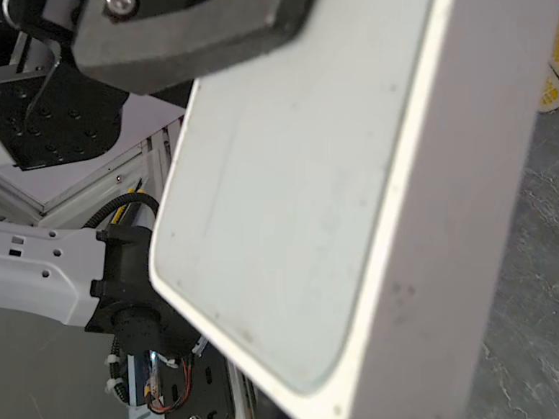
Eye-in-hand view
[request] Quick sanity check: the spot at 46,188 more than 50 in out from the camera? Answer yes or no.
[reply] no
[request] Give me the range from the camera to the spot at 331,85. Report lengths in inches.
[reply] 2.8 in
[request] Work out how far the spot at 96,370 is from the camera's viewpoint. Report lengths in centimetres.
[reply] 55.9 cm
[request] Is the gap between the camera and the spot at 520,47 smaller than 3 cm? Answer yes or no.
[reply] no
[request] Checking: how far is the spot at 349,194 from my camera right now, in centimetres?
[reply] 6.4 cm
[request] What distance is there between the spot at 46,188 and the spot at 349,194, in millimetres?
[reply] 773 mm
